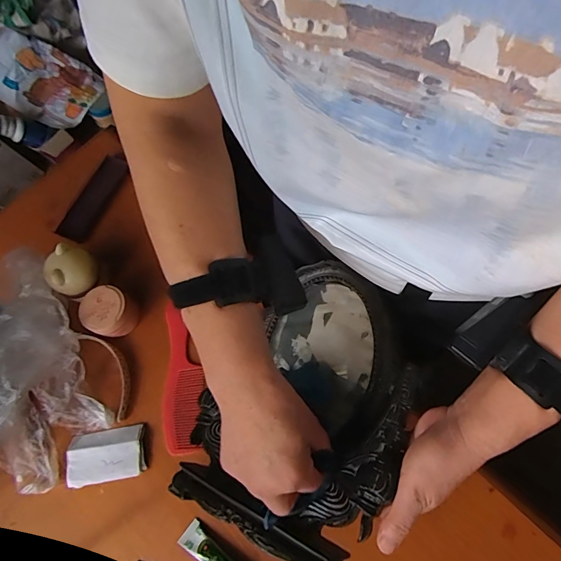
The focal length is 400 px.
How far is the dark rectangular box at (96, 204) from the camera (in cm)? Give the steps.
Endpoints: (121, 157), (68, 240)
True span ≈ 15.5 cm
Span in pixels = sqrt((121 - 68)^2 + (240 - 157)^2) = 98 px
Depth = focal length * true span / span in pixels = 400 * 15.5 / 98 = 63.3 cm
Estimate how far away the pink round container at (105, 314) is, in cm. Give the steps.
Endpoints: (77, 311), (139, 311)
True span ≈ 8.5 cm
Span in pixels = 139 - 77 = 62 px
Depth = focal length * true span / span in pixels = 400 * 8.5 / 62 = 54.8 cm
